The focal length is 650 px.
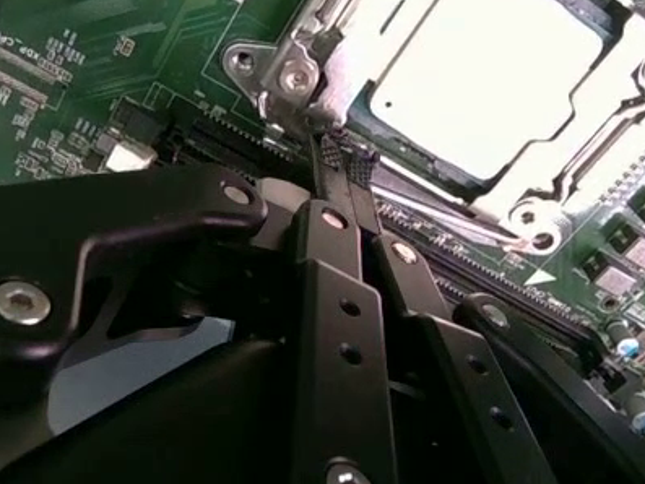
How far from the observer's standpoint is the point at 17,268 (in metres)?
0.075

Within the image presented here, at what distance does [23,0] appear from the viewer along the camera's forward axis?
140 mm

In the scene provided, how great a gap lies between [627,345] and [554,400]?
9.7 centimetres

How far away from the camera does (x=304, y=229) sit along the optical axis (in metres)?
0.114

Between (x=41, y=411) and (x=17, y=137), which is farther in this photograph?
(x=17, y=137)

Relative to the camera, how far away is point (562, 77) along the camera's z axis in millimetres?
148

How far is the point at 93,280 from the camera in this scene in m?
0.088

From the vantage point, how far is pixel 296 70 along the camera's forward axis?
145 millimetres

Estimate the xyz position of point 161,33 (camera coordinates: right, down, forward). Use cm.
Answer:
(-3.7, -4.9, 14.5)

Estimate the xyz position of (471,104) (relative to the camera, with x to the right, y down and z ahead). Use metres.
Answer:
(0.034, -0.032, 0.150)

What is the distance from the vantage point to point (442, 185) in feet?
0.547

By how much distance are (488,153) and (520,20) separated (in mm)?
32

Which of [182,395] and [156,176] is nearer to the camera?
[182,395]

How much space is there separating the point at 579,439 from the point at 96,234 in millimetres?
78

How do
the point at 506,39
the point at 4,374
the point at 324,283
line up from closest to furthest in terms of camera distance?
1. the point at 4,374
2. the point at 324,283
3. the point at 506,39

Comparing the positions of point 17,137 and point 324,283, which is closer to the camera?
point 324,283

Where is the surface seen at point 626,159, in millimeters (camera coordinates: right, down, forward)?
(77, -21, 167)

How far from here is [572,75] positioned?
148mm

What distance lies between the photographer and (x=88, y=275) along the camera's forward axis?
0.275ft

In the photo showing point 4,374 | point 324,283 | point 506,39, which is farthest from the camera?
point 506,39

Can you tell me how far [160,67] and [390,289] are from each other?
79mm

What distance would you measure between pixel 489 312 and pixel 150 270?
6.4cm
